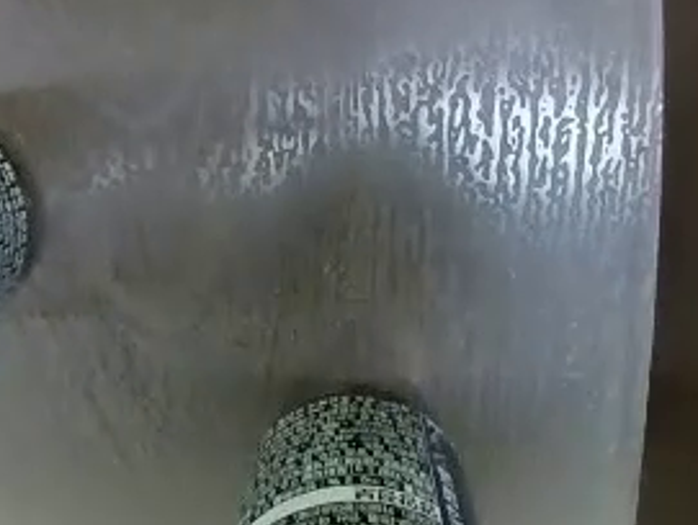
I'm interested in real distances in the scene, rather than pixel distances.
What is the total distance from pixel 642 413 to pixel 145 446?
0.398 ft

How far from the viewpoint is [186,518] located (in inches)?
8.79

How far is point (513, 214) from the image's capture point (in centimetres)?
20.7

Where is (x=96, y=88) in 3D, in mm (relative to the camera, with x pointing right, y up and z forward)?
(-55, 40, 201)

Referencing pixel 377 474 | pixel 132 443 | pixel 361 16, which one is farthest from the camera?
pixel 132 443

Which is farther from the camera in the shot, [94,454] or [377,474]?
[94,454]

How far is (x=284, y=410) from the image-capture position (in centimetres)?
21.7

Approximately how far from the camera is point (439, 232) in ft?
0.682

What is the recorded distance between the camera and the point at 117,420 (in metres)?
0.218

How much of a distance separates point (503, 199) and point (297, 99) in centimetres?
5.0

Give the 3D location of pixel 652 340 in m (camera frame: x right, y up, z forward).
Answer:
(0.072, -0.017, 0.213)

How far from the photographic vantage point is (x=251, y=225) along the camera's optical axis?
0.680ft

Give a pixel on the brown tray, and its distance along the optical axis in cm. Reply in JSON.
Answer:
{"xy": [526, 171], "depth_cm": 20.5}

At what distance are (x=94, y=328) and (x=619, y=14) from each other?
139 millimetres

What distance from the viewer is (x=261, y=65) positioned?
0.656 feet

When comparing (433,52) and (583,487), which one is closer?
(433,52)

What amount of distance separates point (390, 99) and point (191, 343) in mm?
72

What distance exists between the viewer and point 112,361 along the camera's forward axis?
0.214 meters
